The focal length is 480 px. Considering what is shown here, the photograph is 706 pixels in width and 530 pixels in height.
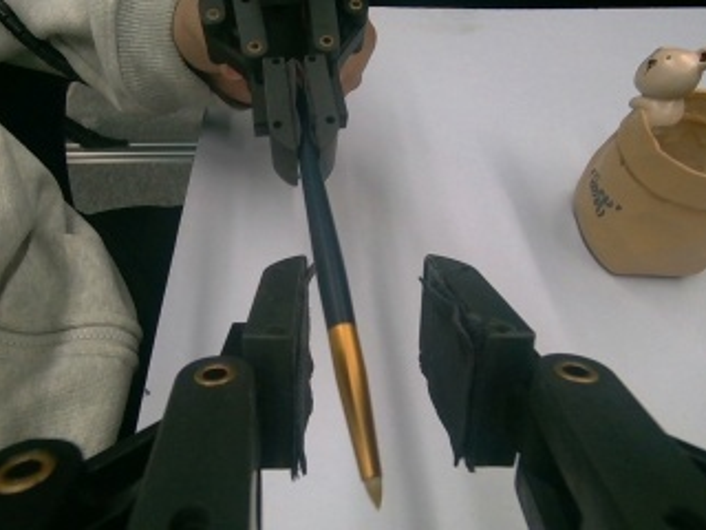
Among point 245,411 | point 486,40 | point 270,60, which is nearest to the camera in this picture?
point 245,411

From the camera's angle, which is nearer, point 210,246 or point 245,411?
point 245,411

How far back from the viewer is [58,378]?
0.242 m

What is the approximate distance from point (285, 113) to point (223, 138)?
19.4 centimetres

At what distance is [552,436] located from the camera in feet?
0.208

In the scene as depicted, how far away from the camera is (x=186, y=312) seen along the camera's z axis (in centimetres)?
24.8

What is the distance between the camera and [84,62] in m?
0.308

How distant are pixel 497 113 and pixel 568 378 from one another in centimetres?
34.5

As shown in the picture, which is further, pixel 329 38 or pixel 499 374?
pixel 329 38

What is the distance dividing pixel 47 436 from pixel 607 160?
1.075 feet

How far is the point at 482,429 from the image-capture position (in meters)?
0.079

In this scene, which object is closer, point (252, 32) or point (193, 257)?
point (252, 32)

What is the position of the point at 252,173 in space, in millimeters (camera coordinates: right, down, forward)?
(-68, -61, 317)

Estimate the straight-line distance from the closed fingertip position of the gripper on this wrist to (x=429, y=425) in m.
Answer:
0.132

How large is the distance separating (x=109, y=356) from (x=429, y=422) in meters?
0.177

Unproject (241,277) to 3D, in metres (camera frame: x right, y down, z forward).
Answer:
(-0.062, 0.007, 0.265)

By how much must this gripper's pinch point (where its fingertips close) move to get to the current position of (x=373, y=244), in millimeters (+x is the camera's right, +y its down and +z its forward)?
(10, -19, 173)

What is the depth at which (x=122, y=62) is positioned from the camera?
28.1cm

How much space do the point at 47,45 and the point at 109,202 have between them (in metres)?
1.038

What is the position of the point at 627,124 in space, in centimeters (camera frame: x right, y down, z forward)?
(14.3, -7.3, 25.8)

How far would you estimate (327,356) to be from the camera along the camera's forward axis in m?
0.239

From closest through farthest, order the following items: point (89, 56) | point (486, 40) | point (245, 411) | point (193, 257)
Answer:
point (245, 411) < point (193, 257) < point (89, 56) < point (486, 40)

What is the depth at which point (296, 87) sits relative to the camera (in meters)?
0.172

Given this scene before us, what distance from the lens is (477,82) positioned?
0.401m

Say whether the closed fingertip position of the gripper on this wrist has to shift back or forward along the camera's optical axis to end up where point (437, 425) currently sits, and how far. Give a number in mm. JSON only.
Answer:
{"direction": "forward", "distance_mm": 109}

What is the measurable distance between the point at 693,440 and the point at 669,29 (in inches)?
16.79

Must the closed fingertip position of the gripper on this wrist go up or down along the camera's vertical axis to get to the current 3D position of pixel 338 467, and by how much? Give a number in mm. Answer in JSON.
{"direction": "down", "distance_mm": 81}
